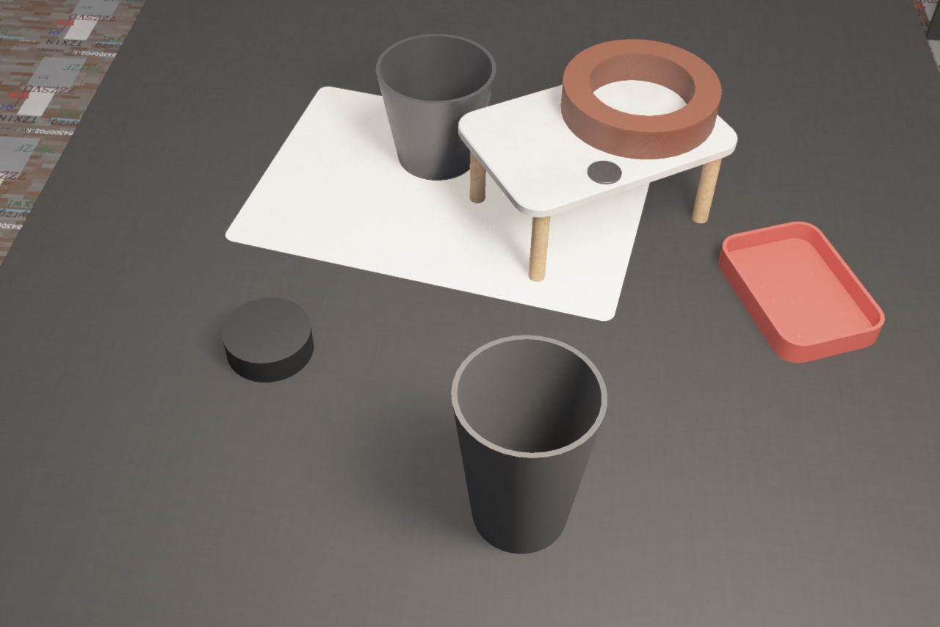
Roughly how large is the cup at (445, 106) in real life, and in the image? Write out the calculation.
Physical size ≈ 11.2 cm
Edge pixels: (427, 34), (462, 174)
Apparent size = √((462 − 427)² + (174 − 34)²) = 144 px
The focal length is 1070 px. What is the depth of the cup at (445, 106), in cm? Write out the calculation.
Distance from the camera = focal length × physical size ÷ apparent size = 1070 × 11.2 ÷ 144 = 83.2 cm
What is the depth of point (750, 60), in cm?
96.1
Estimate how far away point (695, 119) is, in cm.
73.8
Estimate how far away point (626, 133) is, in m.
0.731
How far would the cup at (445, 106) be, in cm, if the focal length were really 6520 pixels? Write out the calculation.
Distance from the camera = focal length × physical size ÷ apparent size = 6520 × 11.2 ÷ 144 = 507.1 cm
